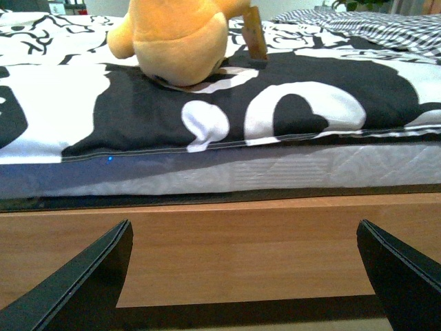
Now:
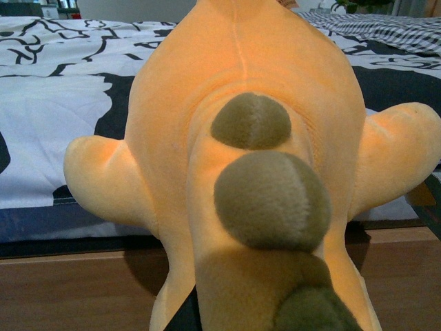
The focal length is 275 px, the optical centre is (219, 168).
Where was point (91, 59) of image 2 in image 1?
[95, 51]
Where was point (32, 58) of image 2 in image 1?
[42, 50]
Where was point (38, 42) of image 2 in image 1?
[47, 36]
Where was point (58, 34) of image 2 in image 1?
[65, 28]
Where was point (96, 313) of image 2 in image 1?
hidden
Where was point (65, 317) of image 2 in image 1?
hidden
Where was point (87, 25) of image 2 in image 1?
[92, 20]
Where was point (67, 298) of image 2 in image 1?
hidden
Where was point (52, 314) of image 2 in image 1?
hidden
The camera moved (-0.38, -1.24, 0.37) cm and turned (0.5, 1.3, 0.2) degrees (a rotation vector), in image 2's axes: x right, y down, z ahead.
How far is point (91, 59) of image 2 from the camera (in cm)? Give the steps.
Match in image 1: (95, 51)
Lens distortion: small
Corrected for the turn = (95, 51) rotated by (-0.5, -1.3, -0.2) degrees = (87, 53)
Shift in y = 53 − 59 = -6 px, too small to triangulate
Depth ≈ 45.2 cm
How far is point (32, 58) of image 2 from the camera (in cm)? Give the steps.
Match in image 1: (42, 50)
Lens distortion: small
Corrected for the turn = (42, 50) rotated by (-0.5, -1.3, -0.2) degrees = (33, 52)
Shift in y = 52 − 58 = -6 px, too small to triangulate
Depth ≈ 47.8 cm
